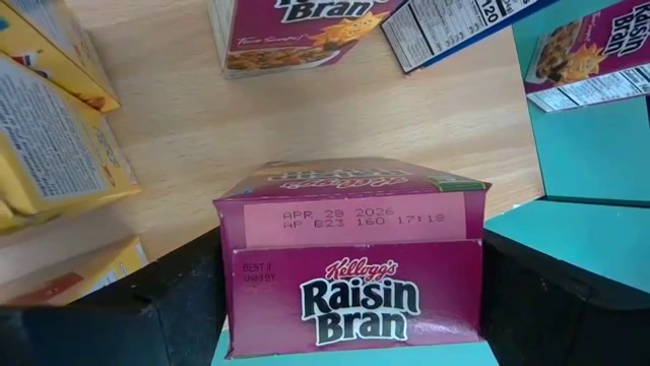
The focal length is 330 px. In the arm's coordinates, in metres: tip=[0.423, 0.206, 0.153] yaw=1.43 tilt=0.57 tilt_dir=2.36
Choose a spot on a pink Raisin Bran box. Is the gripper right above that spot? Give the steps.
Pink Raisin Bran box: pixel (349, 258)
Going straight down, the gripper lands at: (356, 240)
Offset right in the image ≈ -0.012 m
Offset up in the image ≈ -0.003 m
Image right, in the arm's axes = (cos(yaw), sin(yaw)) = (cos(1.43), sin(1.43)) = (0.140, 0.990)
Image up, in the arm's axes = (-sin(yaw), cos(yaw)) = (-0.990, 0.140)
Move = offset right × image right + offset up × image up = -0.012 × (0.140, 0.990) + (-0.003) × (-0.990, 0.140) = (0.001, -0.012) m
Target = tip + move = (0.423, 0.206) + (0.001, -0.012) = (0.424, 0.194) m
Distance to move = √(0.001² + (-0.012)²) = 0.012 m
Lined up (within 0.02 m)? 0.012 < 0.02, so yes
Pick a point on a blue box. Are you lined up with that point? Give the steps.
Blue box: pixel (458, 24)
Going straight down, the gripper lands at: (356, 240)
Offset right in the image ≈ 0.079 m
Offset up in the image ≈ 0.110 m
Image right, in the arm's axes = (cos(yaw), sin(yaw)) = (cos(1.43), sin(1.43)) = (0.140, 0.990)
Image up, in the arm's axes = (-sin(yaw), cos(yaw)) = (-0.990, 0.140)
Move = offset right × image right + offset up × image up = 0.079 × (0.140, 0.990) + 0.110 × (-0.990, 0.140) = (-0.098, 0.094) m
Target = tip + move = (0.423, 0.206) + (-0.098, 0.094) = (0.325, 0.300) m
Distance to move = √((-0.098)² + 0.094²) = 0.136 m
Lined up (within 0.02 m)? 0.136 ≥ 0.02, so no
